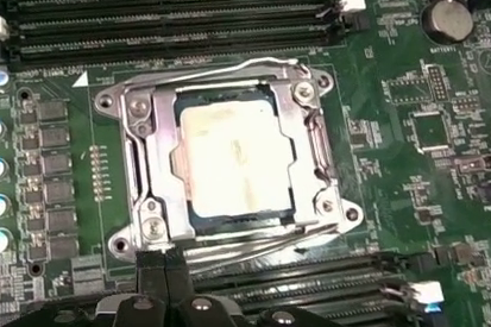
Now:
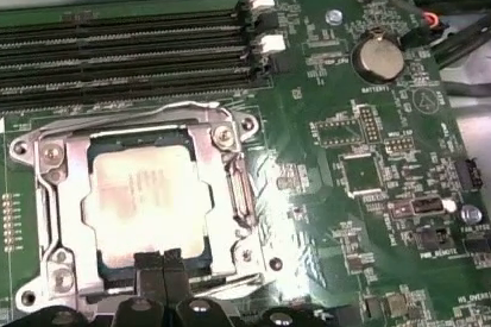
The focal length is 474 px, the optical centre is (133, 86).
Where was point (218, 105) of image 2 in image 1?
[296, 62]
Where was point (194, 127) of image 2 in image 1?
[275, 83]
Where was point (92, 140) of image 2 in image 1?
[177, 95]
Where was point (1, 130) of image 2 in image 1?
[85, 83]
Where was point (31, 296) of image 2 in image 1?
[121, 243]
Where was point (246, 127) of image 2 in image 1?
[322, 84]
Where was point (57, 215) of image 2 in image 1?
[146, 167]
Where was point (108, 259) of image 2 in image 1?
[198, 209]
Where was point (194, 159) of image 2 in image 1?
[276, 114]
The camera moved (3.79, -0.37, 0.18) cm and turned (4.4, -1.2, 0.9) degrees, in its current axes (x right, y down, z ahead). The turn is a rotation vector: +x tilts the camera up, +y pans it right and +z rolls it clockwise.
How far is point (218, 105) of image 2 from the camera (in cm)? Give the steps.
Same point in image 1: (296, 62)
Lens distortion: small
Corrected for the turn = (296, 62) rotated by (-4.4, 1.2, -0.9) degrees = (307, 96)
Shift in x = 307 − 218 = 89 px
Pixels from centre = 307 − 133 = 174 px
Depth = (focal length × move right − pixels from centre × move ahead) / shift = (474 × 3.79 − 174 × 0.18) / 89 = (1796.46 − 31.32) / 89 = 1765.14 / 89 = 19.8 cm
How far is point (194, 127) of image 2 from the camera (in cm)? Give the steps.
Same point in image 1: (275, 83)
Lens distortion: small
Corrected for the turn = (275, 83) rotated by (-4.4, 1.2, -0.9) degrees = (286, 117)
Shift in x = 286 − 194 = 92 px
Pixels from centre = 286 − 133 = 153 px
Depth = (focal length × move right − pixels from centre × move ahead) / shift = (474 × 3.79 − 153 × 0.18) / 92 = (1796.46 − 27.54) / 92 = 1768.92 / 92 = 19.2 cm
